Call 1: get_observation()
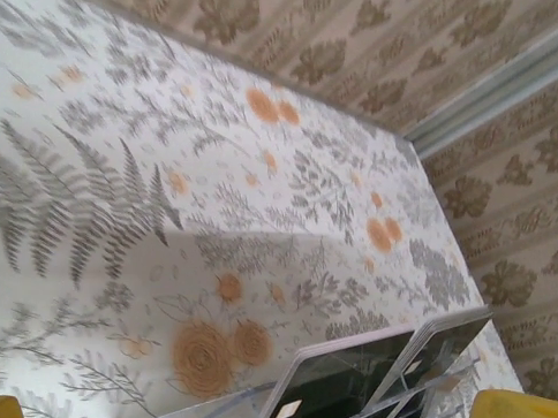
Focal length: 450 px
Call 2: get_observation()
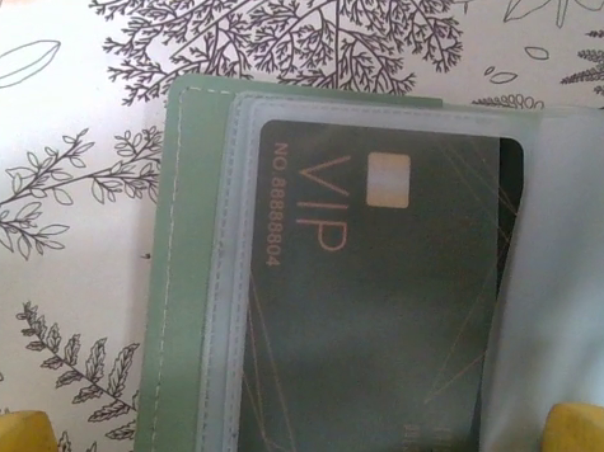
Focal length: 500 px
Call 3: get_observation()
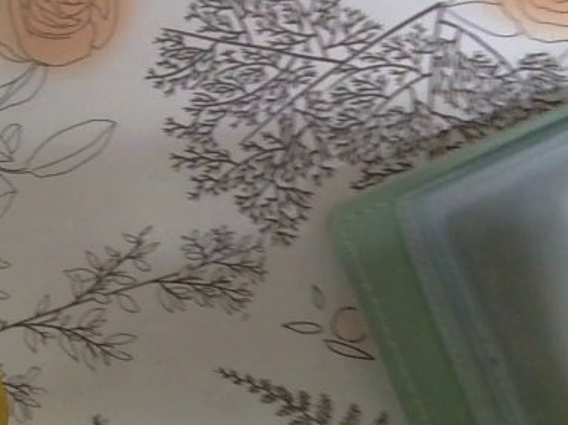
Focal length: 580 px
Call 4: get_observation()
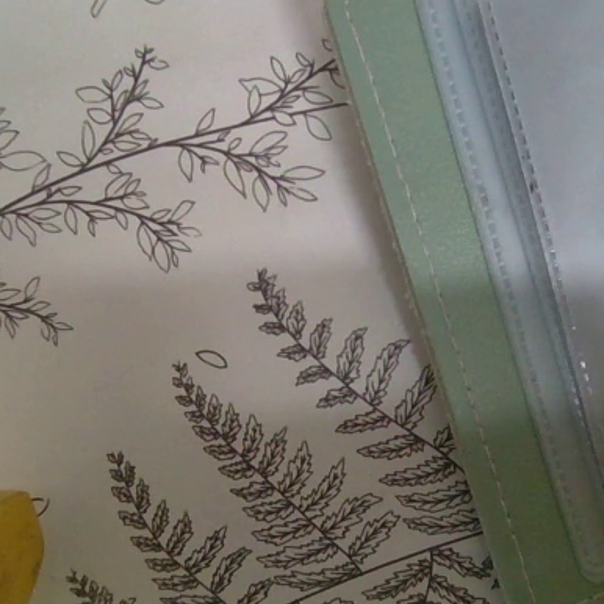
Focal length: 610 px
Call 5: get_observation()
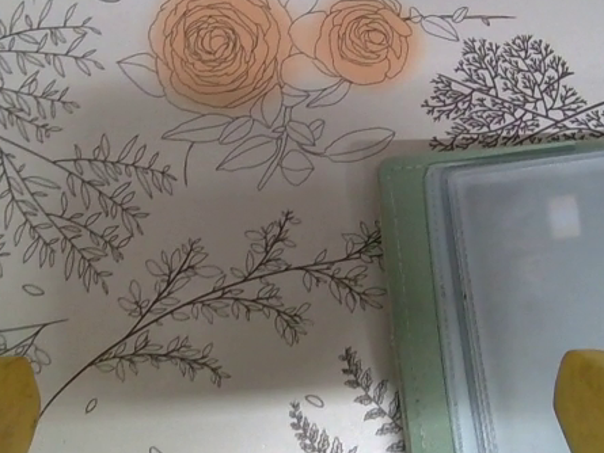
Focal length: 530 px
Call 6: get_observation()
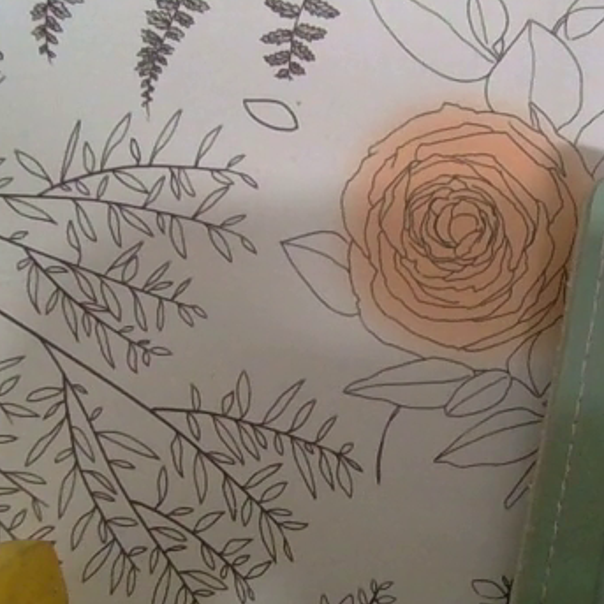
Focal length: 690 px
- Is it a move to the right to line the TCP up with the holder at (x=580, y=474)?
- yes
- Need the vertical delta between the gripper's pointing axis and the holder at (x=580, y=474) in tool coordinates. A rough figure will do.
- up 1 cm
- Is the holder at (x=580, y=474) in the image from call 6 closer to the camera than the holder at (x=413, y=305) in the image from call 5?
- yes
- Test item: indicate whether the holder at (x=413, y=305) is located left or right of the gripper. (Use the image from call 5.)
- right
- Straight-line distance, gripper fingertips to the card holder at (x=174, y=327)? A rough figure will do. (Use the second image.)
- 3 cm
